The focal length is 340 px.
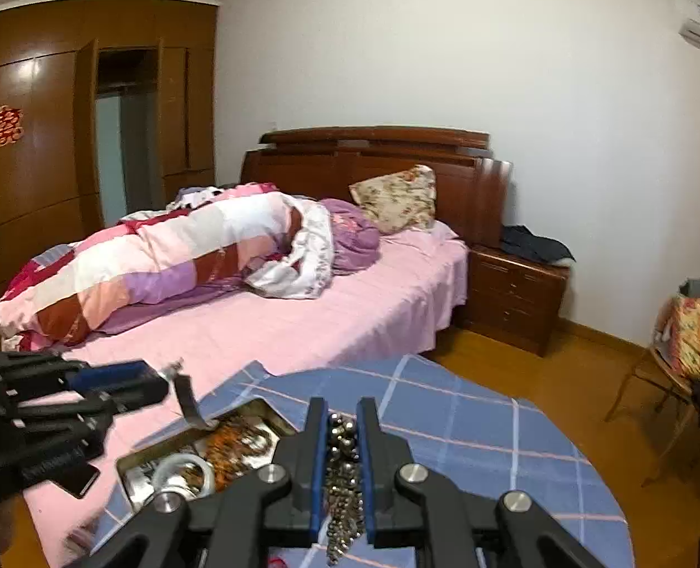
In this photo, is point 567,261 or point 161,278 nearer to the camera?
point 161,278

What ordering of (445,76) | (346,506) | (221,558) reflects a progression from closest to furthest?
1. (221,558)
2. (346,506)
3. (445,76)

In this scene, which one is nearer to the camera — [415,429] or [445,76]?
[415,429]

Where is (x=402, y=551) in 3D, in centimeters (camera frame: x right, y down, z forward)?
(5.2, 24.4, 24.1)

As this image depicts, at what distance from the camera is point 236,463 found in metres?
0.303

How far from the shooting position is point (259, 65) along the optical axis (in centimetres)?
243.1

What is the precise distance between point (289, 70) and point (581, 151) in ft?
7.027

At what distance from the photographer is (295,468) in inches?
2.98

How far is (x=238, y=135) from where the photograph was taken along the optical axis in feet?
9.195

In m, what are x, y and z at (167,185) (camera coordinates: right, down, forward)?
(-1.583, -0.906, 2.610)

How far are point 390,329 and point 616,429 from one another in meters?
1.133

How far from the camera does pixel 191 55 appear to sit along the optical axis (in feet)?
7.904

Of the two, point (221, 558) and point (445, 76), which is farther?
point (445, 76)

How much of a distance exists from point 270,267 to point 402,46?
177.4 cm

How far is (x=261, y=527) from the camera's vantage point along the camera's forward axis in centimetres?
5.4

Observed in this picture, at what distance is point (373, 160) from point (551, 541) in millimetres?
2102

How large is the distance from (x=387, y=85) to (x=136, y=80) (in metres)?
2.496

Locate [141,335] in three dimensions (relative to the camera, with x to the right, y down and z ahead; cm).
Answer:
(-58.5, 13.2, 82.4)

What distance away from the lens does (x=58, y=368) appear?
0.464 ft

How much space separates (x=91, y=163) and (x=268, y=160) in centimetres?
137.3

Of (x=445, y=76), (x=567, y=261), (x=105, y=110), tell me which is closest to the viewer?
(x=567, y=261)

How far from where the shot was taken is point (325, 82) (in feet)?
7.153

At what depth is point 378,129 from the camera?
6.490 ft
